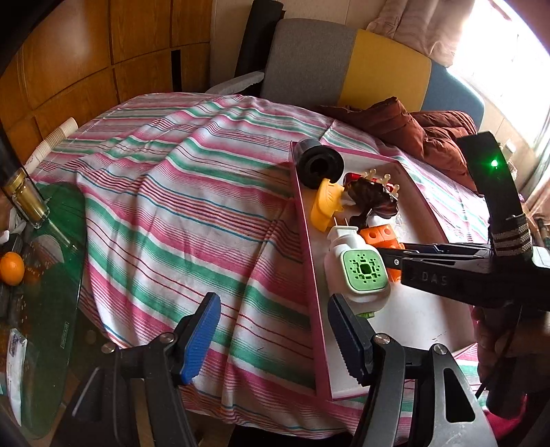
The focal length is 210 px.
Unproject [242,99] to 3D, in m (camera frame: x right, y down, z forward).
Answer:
(-0.078, -0.355, 0.442)

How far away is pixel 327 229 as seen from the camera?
222 mm

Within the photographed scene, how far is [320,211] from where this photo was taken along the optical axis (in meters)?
0.20

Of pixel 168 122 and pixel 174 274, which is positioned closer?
pixel 174 274

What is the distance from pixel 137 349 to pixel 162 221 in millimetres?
174

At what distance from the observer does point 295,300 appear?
0.582 feet

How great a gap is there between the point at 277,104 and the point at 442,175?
44.8cm

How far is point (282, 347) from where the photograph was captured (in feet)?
0.50

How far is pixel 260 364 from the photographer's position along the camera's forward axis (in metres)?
0.14

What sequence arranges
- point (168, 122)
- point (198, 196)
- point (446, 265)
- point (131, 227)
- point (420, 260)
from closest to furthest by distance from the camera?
point (446, 265)
point (420, 260)
point (131, 227)
point (198, 196)
point (168, 122)

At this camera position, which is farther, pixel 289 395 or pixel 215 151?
pixel 215 151

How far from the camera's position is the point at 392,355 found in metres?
0.06

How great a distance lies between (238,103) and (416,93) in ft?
2.73

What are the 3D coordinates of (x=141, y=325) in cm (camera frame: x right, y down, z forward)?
(-11.5, 7.4, 14.7)

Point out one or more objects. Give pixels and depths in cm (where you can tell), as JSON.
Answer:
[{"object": "bottle", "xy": [26, 203]}, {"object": "brown jacket", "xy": [430, 138], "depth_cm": 38.5}, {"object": "pink-rimmed white tray", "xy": [309, 274], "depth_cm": 17.0}, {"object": "black roll", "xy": [320, 167], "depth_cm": 24.3}, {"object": "orange fruit", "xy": [12, 268]}, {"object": "orange cube block", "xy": [382, 236], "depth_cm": 19.7}]

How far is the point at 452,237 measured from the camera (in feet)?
0.85

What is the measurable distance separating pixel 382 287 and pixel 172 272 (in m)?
0.18

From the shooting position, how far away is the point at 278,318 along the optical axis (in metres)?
0.17
